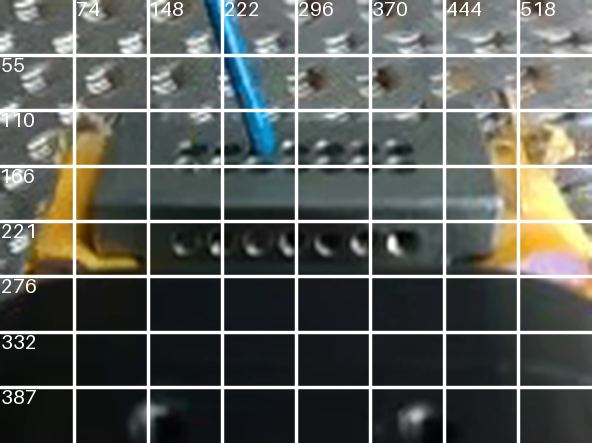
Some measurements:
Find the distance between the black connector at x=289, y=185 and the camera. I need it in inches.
4.9 inches
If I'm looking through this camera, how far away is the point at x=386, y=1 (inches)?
11.4 inches
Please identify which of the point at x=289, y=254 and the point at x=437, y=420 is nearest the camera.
the point at x=437, y=420
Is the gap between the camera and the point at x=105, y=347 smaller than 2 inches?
no
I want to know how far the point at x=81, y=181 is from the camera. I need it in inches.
5.3 inches
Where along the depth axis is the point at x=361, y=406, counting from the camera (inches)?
3.0 inches
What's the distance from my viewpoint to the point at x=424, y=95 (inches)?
11.4 inches
